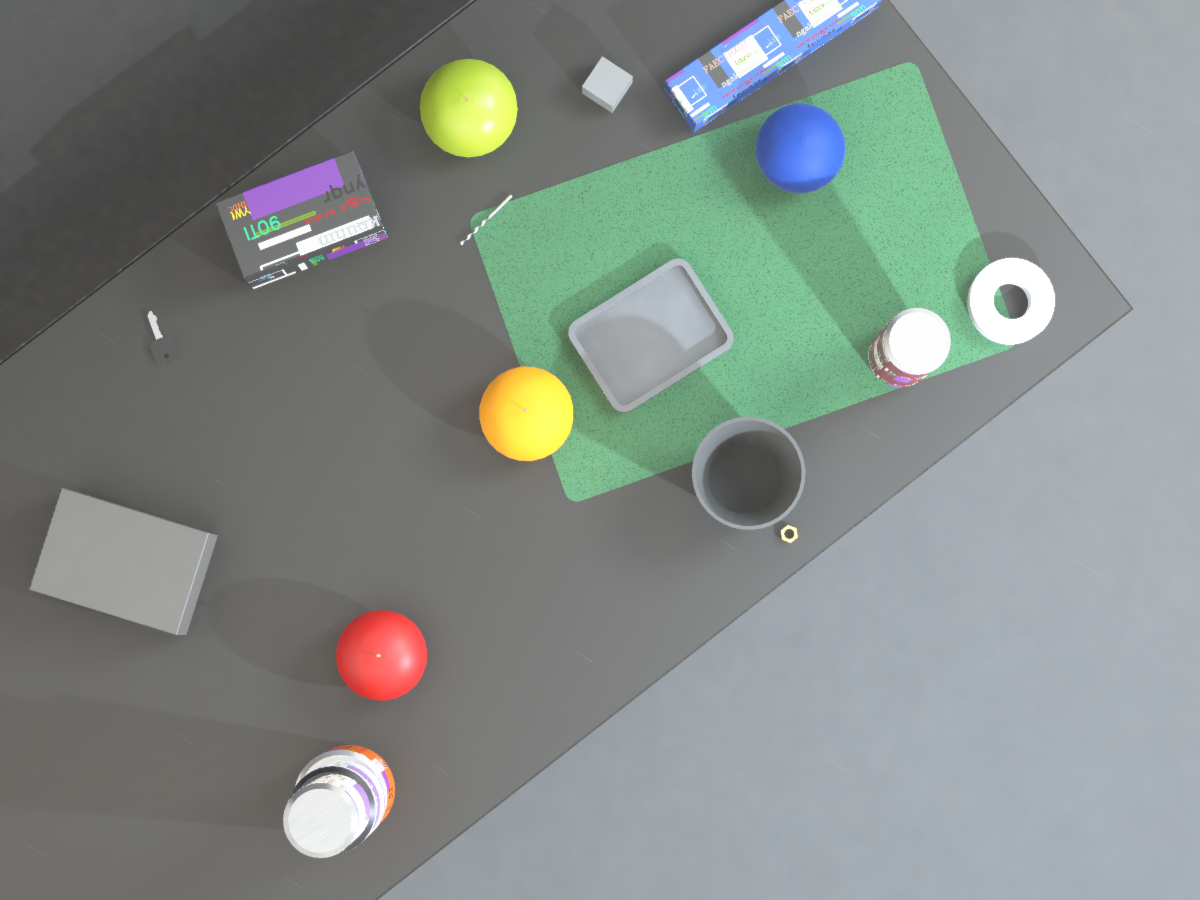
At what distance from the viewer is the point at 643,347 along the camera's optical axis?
2508mm

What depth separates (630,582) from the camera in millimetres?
2500

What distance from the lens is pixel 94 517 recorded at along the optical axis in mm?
2438

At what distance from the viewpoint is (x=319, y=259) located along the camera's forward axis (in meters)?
2.490

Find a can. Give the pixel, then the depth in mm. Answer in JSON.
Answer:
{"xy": [326, 816], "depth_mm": 2122}

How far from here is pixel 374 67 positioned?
3.163 meters

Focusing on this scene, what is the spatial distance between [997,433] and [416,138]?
90.3cm

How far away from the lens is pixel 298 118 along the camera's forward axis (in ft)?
10.260

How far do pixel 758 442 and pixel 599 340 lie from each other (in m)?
0.158

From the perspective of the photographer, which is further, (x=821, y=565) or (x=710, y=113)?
(x=821, y=565)

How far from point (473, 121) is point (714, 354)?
278 millimetres

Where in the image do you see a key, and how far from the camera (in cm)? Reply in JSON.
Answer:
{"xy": [161, 343], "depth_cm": 250.5}

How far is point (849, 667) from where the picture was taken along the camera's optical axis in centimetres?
315.7

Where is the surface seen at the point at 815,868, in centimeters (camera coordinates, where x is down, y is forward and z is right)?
(43.9, 314.4, 22.6)

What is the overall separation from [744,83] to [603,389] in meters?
0.279

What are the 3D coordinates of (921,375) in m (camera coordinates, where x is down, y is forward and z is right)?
(-0.060, 2.397, 0.257)

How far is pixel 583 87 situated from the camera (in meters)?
2.494

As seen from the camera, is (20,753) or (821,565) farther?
(821,565)
